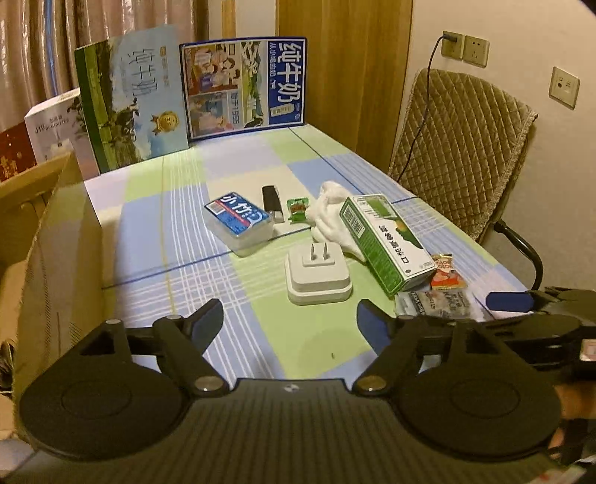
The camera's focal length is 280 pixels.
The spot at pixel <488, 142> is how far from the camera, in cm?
59.1 cm
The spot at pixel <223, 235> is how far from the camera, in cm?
32.2 cm
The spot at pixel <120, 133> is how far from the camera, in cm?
45.0 cm
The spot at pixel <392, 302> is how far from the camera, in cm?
26.9 cm
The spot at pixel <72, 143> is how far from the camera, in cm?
40.0 cm
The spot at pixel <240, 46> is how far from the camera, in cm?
48.1 cm
